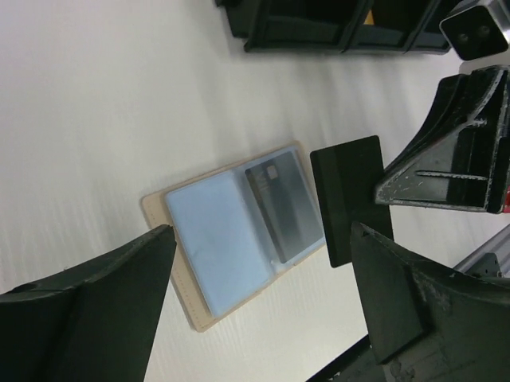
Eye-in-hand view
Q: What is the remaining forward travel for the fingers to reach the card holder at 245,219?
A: 6.1 cm
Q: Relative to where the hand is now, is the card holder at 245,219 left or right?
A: left
